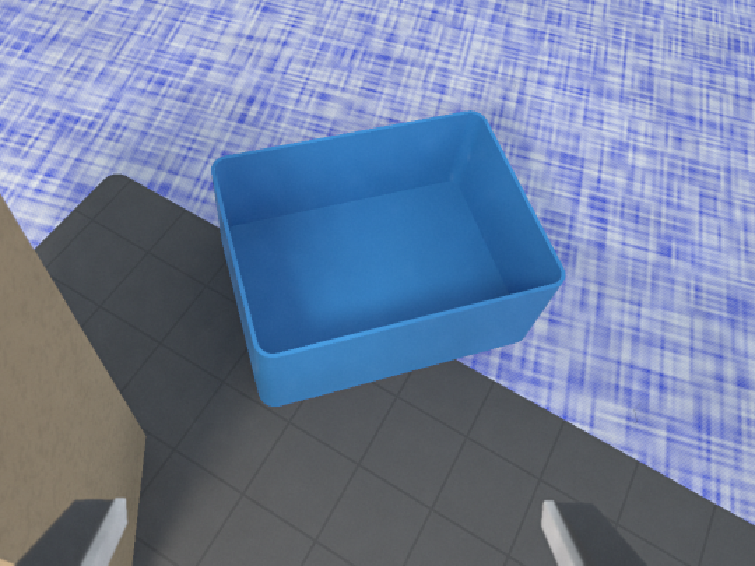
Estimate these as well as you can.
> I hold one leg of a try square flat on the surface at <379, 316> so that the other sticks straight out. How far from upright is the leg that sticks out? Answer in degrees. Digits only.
0
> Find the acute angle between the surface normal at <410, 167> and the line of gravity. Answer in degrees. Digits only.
90
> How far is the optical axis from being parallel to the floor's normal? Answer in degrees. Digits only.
29
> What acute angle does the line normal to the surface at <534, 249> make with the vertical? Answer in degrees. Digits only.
90
